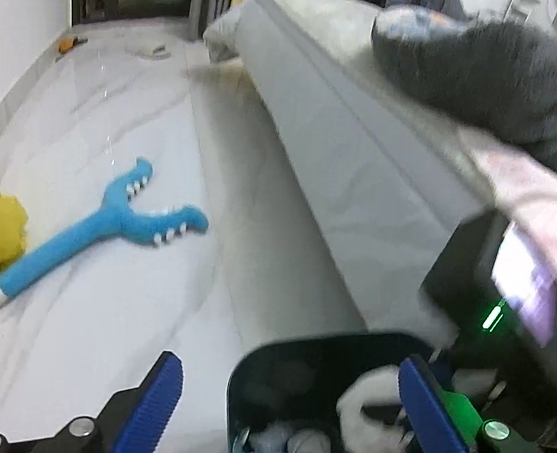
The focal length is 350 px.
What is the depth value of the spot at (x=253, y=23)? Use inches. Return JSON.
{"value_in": 35.7}
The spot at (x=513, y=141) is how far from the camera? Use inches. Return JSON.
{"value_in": 12.6}
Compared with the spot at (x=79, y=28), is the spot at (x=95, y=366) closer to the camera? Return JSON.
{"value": true}
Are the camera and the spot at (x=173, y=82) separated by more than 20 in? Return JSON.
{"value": true}
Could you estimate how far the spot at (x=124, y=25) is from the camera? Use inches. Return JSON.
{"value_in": 65.3}
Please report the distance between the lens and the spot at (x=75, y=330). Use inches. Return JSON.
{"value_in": 21.0}
